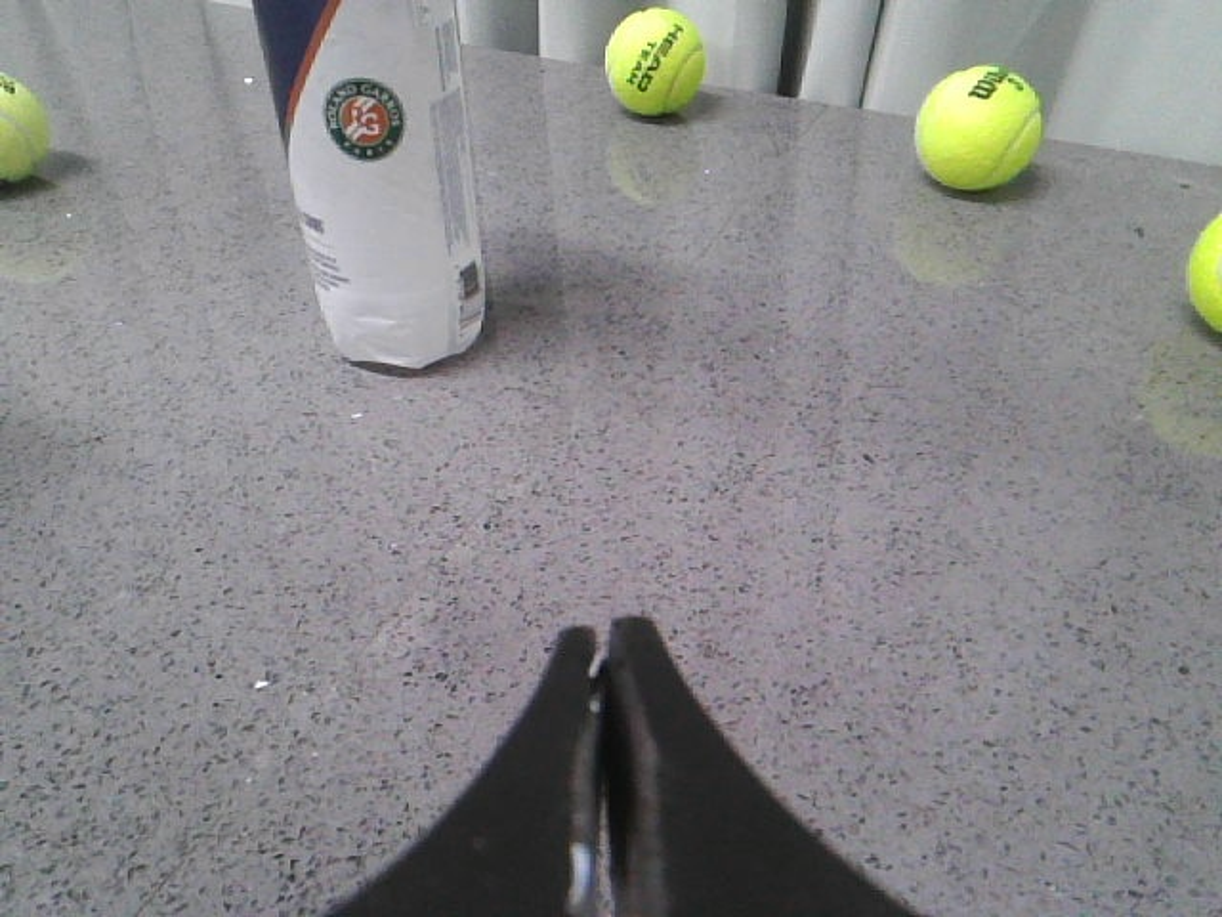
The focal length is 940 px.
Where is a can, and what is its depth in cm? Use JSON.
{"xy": [367, 71], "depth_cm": 32.6}
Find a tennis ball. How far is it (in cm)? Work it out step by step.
Position in the image: (655, 48)
Endpoints: (606, 62), (705, 62)
Span in the image = 705 - 606 = 99 px
Actual span ~ 6.4 cm
Depth = focal length * actual span / span in the image = 940 * 6.4 / 99 = 60.8 cm
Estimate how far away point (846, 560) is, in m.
0.330
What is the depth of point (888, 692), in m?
0.289
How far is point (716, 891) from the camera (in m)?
0.063
